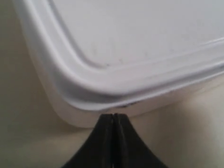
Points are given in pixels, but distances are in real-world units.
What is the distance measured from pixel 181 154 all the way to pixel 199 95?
0.052 metres

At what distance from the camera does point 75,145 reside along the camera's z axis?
0.475ft

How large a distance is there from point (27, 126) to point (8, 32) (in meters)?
0.073

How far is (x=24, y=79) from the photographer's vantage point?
0.512 feet

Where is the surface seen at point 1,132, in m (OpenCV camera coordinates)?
(-0.064, 0.028, 0.137)

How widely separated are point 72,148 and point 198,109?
0.327 feet

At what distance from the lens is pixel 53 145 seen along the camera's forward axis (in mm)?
142

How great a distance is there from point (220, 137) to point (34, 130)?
130mm

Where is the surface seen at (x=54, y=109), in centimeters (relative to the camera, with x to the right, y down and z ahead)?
(-3.7, 1.6, 15.1)

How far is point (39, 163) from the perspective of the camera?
0.135 metres

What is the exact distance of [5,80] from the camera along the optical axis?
152mm

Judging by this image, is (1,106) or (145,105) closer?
(1,106)

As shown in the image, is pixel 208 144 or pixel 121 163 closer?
pixel 121 163

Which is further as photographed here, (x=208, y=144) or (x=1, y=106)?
(x=208, y=144)

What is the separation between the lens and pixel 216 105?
18.7 cm

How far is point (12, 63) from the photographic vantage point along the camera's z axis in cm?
15.9

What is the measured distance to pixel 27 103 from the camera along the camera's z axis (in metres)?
0.149
